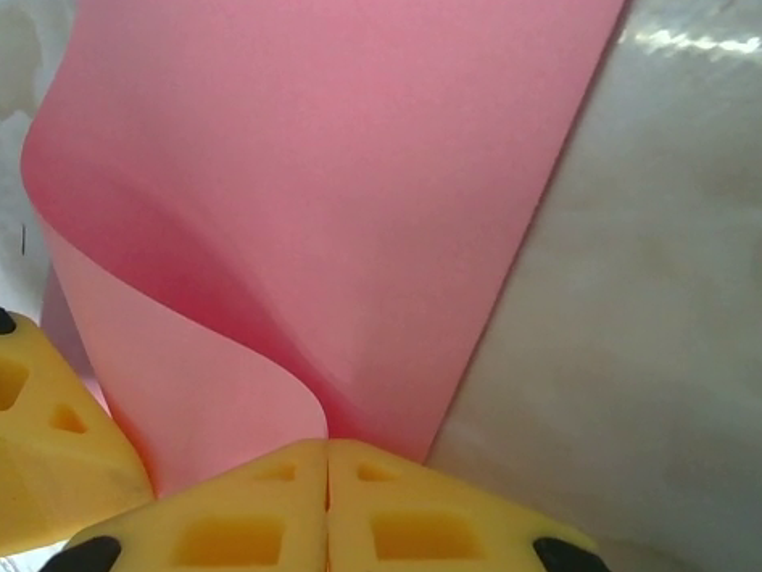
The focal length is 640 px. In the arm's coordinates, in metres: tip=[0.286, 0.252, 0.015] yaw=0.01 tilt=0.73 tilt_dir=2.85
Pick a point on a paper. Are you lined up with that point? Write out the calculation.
Paper: at (360, 79)
Where the gripper would land, going straight down: (357, 452)
Gap right in the image: about 0.002 m
Gap up in the image: about 0.056 m
Image right, in the arm's axes = (cos(yaw), sin(yaw)) = (cos(0.01), sin(0.01)) = (1.000, 0.010)
Image up, in the arm's axes = (-sin(yaw), cos(yaw)) = (-0.010, 1.000)
Move = gap right * image right + gap up * image up = 0.002 * (1.000, 0.010) + 0.056 * (-0.010, 1.000) = (0.001, 0.056) m
Goal = tip + move = (0.286, 0.252) + (0.001, 0.056) = (0.287, 0.308) m
Distance to move = sqrt(0.001^2 + 0.056^2) = 0.056 m
Lined up (within 0.02 m)? 0.056 >= 0.02, so no
